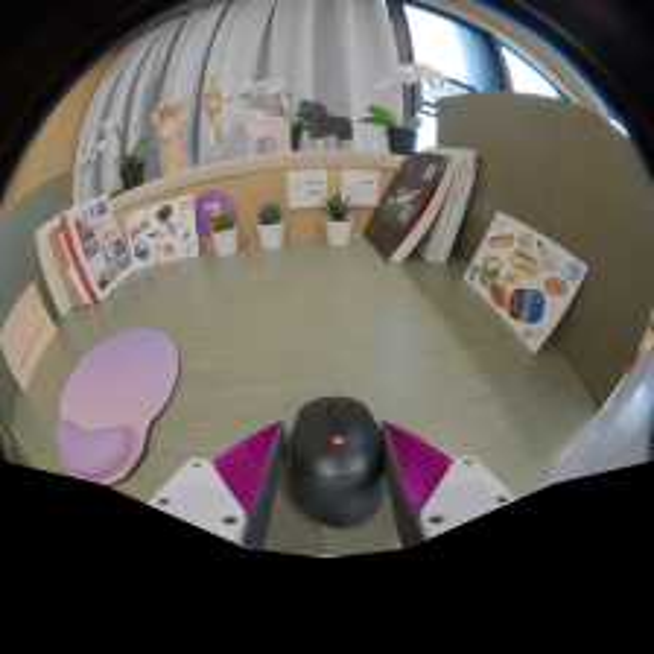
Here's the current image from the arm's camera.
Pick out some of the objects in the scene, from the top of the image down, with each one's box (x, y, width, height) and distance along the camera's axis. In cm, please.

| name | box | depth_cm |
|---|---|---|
| black horse figurine | [298, 99, 55, 50] | 45.7 |
| pink horse figurine | [239, 108, 53, 47] | 46.7 |
| book | [418, 146, 61, 117] | 45.5 |
| book | [365, 152, 88, 111] | 40.9 |
| white power outlet | [286, 169, 41, 38] | 51.0 |
| white power outlet | [342, 169, 38, 38] | 52.2 |
| purple round sign | [196, 190, 40, 49] | 49.5 |
| small potted succulent | [321, 193, 32, 52] | 50.5 |
| book | [126, 196, 73, 73] | 49.5 |
| small potted succulent | [257, 201, 26, 47] | 50.8 |
| small potted succulent | [210, 213, 26, 44] | 49.9 |
| book | [464, 213, 123, 140] | 30.2 |

